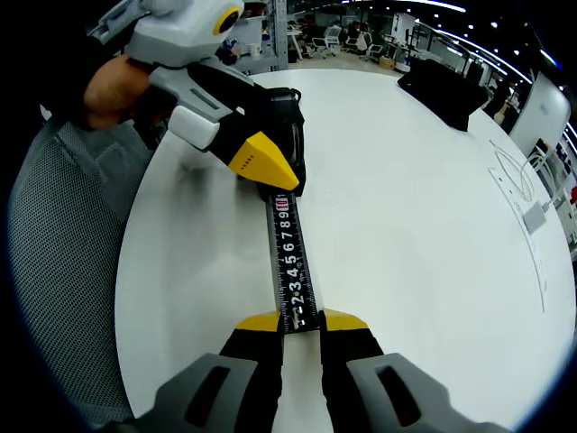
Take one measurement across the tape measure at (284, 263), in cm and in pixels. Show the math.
Real span ≈ 2.4 cm
Endpoints: (272, 266), (307, 259)
Span in pixels = √((307 - 272)² + (266 - 259)²) = 36 px
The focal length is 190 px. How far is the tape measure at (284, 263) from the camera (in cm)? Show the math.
Depth = focal length · real span / span in pixels = 190 · 2.4 / 36 = 12.7 cm
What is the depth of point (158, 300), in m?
0.13
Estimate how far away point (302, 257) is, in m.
0.13
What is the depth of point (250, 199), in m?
0.18
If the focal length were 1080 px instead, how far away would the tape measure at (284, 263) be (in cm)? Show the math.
Depth = focal length · real span / span in pixels = 1080 · 2.4 / 36 = 72.0 cm
